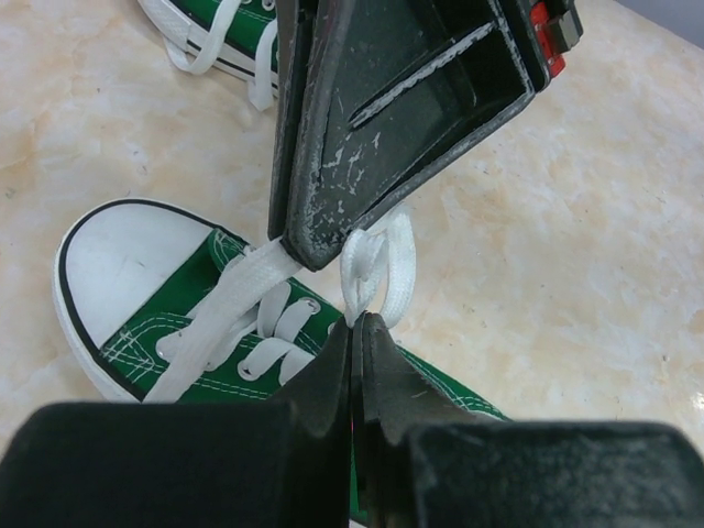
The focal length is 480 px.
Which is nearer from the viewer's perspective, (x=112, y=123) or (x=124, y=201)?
(x=124, y=201)

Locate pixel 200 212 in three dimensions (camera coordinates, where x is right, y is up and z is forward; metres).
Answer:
(-0.085, 0.029, 0.270)

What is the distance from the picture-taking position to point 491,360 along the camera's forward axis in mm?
268

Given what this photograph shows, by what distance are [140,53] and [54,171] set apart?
109mm

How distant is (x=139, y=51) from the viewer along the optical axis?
0.319 metres

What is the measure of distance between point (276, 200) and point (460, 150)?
0.175 ft

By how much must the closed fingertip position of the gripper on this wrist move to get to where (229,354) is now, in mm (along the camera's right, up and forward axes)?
(-51, -16, 39)

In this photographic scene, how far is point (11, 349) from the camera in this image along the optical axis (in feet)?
0.699

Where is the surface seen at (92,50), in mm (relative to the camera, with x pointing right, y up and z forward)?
(-169, 140, 310)

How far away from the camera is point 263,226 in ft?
0.906

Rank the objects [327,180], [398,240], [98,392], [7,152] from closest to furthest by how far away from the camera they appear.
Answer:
[327,180] → [398,240] → [98,392] → [7,152]

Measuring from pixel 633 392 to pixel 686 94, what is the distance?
355 millimetres

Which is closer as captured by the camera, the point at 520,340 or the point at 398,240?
the point at 398,240

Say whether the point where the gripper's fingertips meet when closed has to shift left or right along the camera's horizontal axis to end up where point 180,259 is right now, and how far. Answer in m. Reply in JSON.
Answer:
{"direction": "left", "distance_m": 0.076}

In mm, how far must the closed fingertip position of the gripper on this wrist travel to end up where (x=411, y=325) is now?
123

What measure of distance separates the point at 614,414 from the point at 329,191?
0.241m

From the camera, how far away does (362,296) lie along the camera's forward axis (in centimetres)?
13.6

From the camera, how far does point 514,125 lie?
377mm

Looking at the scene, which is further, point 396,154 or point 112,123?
point 112,123

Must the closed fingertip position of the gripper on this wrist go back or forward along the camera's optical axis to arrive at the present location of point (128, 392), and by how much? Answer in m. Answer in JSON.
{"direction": "forward", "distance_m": 0.041}

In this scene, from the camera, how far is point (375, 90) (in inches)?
4.89

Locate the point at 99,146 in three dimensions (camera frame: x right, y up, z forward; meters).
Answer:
(-0.146, 0.068, 0.276)

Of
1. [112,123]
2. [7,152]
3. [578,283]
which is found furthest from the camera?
[578,283]

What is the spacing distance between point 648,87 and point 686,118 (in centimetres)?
4.7

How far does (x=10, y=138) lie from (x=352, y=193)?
242 mm

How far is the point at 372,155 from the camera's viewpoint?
0.126m

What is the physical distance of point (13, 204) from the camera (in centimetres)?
24.6
